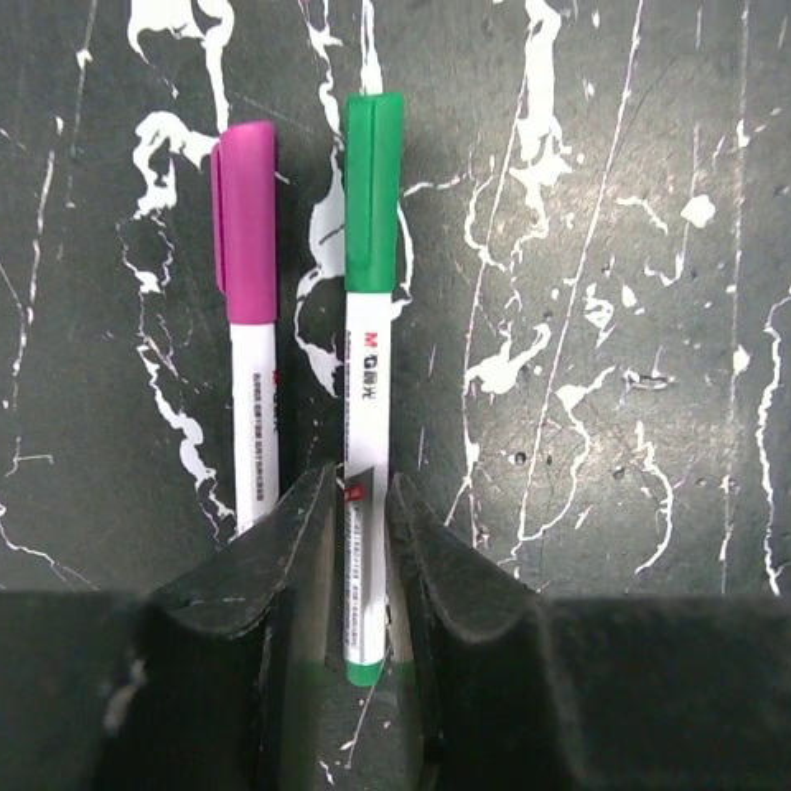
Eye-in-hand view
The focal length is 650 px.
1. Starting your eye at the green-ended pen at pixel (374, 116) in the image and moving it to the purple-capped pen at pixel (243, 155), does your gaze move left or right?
left
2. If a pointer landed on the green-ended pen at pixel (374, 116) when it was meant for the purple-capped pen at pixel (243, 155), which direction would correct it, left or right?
left
